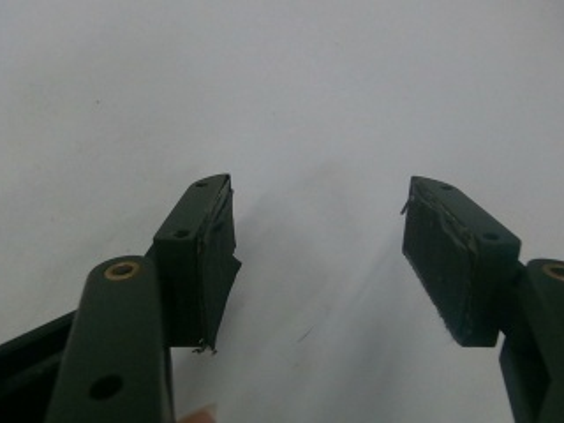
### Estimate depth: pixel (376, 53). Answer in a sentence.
Seen from the camera, pixel (376, 53) lies at a depth of 157 millimeters.

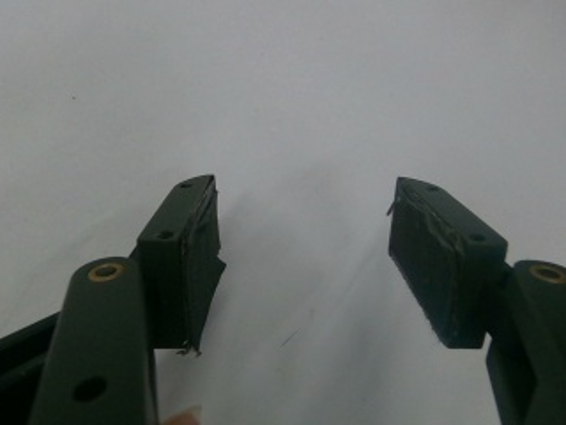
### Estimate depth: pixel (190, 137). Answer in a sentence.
Seen from the camera, pixel (190, 137) lies at a depth of 132 millimeters.

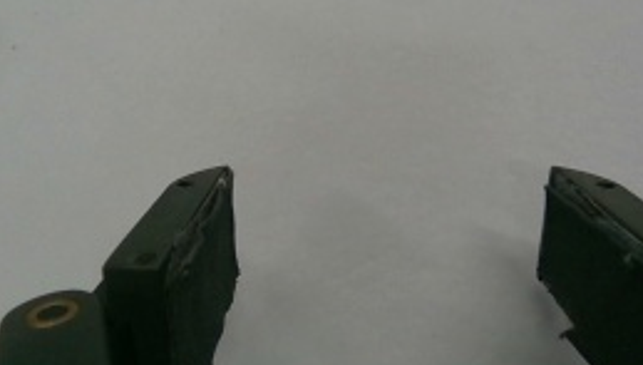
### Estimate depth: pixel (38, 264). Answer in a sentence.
Seen from the camera, pixel (38, 264) lies at a depth of 126 millimeters.

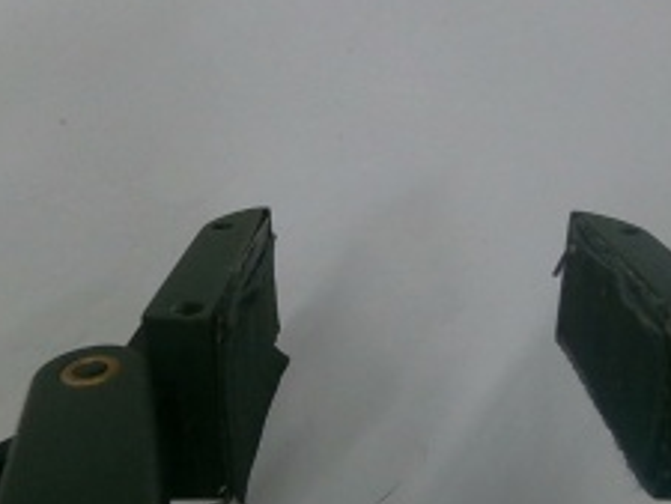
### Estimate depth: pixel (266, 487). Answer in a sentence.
Seen from the camera, pixel (266, 487) lies at a depth of 127 millimeters.

